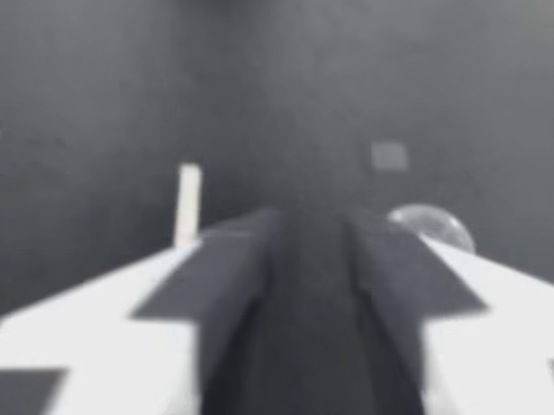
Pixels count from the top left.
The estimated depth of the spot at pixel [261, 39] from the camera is 43 cm.
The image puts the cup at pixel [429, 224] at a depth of 32 cm.
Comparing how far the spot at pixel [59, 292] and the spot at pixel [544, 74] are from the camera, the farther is the spot at pixel [544, 74].
